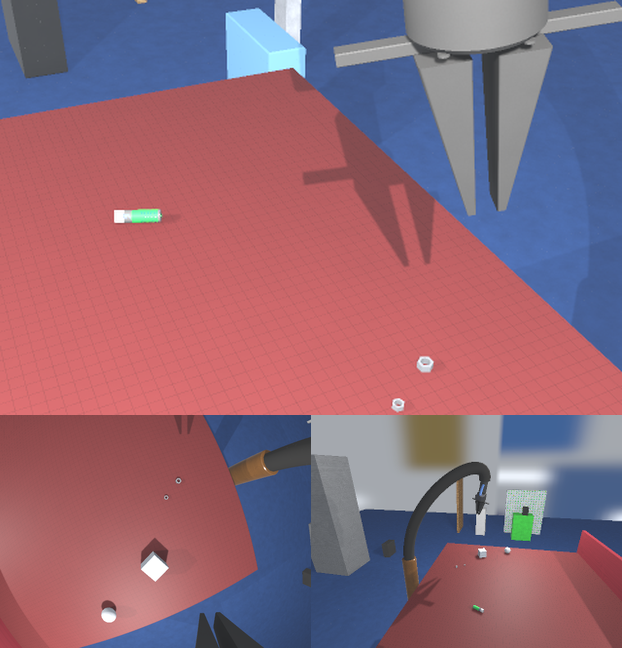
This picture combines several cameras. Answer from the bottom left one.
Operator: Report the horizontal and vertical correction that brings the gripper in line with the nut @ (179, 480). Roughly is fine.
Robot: 1 cm to the left and 19 cm up
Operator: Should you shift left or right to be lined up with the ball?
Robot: left
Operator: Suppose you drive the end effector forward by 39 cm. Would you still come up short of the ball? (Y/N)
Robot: N
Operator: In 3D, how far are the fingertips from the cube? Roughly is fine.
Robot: 26 cm
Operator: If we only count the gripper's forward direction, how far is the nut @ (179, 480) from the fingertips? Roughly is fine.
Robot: 30 cm
